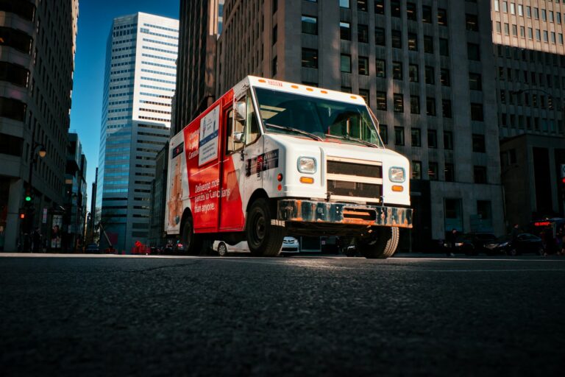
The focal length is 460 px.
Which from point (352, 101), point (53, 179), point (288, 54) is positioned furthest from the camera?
point (53, 179)

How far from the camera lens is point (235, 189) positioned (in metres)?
10.2

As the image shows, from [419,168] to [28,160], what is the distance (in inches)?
1317

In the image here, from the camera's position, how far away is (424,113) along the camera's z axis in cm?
4172

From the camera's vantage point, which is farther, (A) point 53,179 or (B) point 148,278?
(A) point 53,179

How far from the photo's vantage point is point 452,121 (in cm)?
4234

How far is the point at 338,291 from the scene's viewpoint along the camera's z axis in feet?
8.63

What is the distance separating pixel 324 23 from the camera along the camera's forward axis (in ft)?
130

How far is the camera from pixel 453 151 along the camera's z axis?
41844 millimetres

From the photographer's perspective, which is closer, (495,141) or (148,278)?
(148,278)

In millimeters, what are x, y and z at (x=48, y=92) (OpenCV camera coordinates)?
(-24152, -9896, 47906)

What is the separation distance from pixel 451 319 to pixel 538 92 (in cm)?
8090

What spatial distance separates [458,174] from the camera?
41.5 meters

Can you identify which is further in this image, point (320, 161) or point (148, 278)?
point (320, 161)

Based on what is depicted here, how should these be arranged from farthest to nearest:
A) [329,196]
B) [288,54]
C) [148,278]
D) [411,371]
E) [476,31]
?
1. [476,31]
2. [288,54]
3. [329,196]
4. [148,278]
5. [411,371]

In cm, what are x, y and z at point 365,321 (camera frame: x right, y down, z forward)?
(30, 47, 165)

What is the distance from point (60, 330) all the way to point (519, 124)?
76.9 m

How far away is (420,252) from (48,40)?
4111cm

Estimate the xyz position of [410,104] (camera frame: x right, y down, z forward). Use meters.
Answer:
(11.40, -7.52, 41.50)

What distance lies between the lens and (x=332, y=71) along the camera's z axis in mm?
38906

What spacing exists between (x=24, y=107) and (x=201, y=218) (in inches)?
1266

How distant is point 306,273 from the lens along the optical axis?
4023mm

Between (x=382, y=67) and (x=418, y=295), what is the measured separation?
1633 inches
